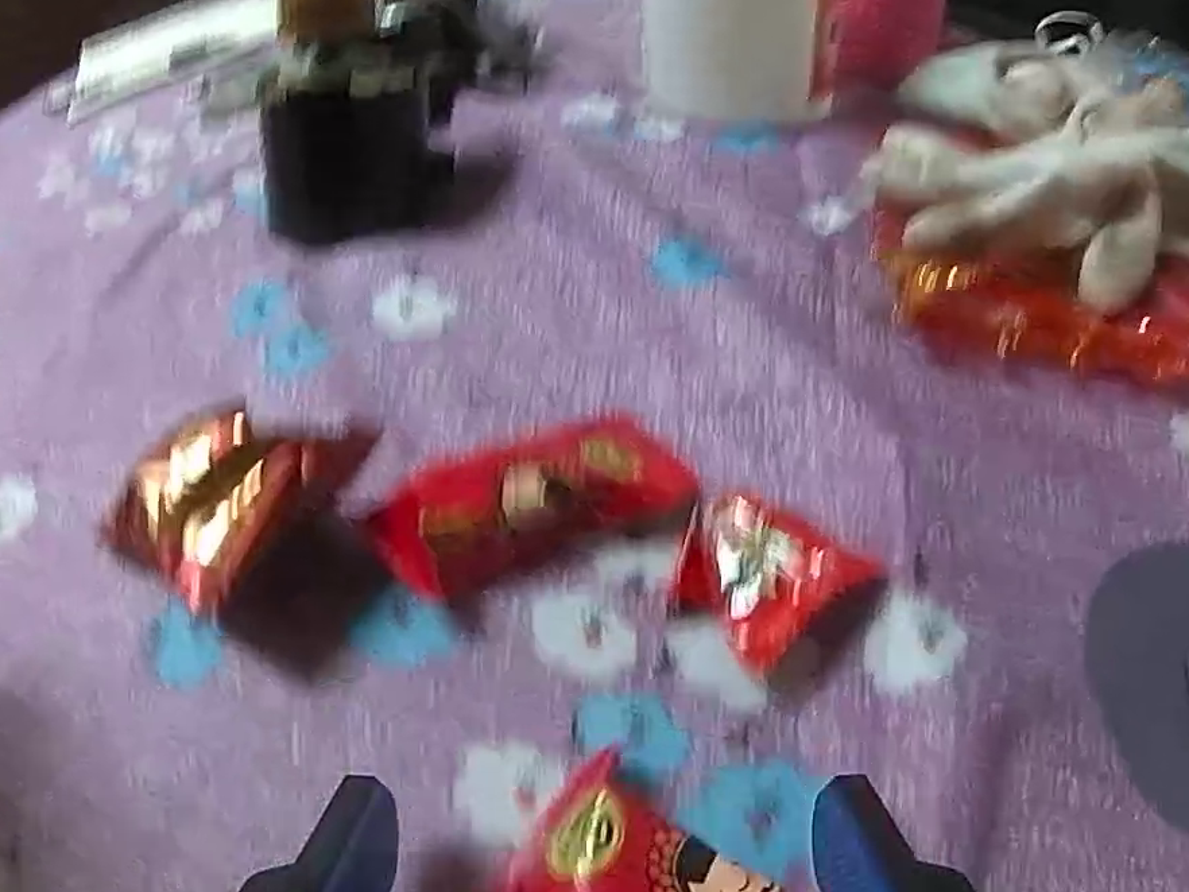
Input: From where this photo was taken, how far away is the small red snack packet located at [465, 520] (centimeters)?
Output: 15.3 cm
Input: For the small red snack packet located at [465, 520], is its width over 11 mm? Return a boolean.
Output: True
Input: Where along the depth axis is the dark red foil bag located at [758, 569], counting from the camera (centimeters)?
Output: 14.5 cm
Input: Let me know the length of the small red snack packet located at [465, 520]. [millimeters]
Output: 62 mm
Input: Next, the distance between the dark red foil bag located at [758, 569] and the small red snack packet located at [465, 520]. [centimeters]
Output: 5.4 cm
